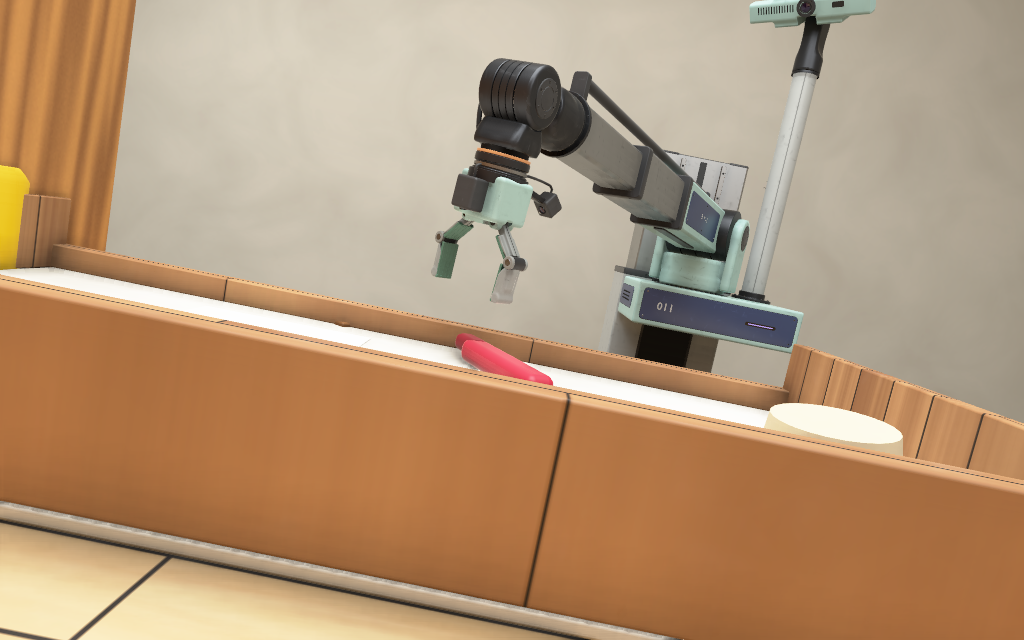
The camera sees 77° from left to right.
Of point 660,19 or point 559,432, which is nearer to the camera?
point 559,432

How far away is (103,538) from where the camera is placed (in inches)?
10.54

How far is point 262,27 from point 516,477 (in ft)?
8.652

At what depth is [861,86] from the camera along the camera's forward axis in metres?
2.391

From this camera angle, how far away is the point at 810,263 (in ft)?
8.102

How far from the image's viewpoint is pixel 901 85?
2387 mm

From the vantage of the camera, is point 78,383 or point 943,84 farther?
point 943,84

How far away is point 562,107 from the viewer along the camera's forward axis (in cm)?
73.3

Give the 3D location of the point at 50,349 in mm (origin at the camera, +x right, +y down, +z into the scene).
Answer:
(-185, 12, 259)

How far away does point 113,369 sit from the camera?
0.259 m

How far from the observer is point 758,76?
239.8 centimetres

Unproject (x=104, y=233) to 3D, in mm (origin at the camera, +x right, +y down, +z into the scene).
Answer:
(-588, -125, 932)

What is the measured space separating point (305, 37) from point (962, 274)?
264.5 cm

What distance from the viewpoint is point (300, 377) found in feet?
0.845

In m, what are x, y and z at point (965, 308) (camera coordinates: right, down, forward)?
(1.735, -0.044, 2.471)

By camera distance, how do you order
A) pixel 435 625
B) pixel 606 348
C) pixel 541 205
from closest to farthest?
1. pixel 435 625
2. pixel 541 205
3. pixel 606 348

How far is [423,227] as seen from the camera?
8.193 feet

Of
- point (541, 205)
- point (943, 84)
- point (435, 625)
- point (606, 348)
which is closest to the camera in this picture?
point (435, 625)

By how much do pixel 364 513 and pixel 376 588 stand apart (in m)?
0.032

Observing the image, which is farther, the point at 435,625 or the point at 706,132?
the point at 706,132

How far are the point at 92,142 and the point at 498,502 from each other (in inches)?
34.85

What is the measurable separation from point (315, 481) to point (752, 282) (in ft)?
4.656

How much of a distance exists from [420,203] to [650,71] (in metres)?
0.994
